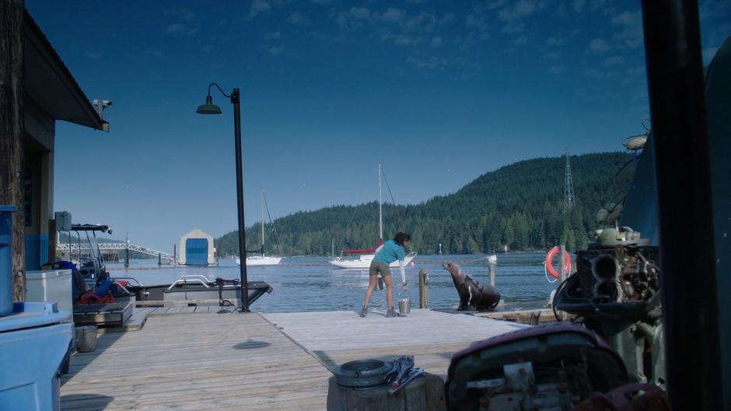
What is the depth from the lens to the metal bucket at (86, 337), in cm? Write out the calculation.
Edge pixels: (86, 325), (86, 352)
Real span across the line of sight ~ 29.6 cm
Span in pixels = 352 - 325 = 27 px
Focal length ~ 570 px
Depth = focal length * real span / span in pixels = 570 * 29.6 / 27 = 624.9 cm
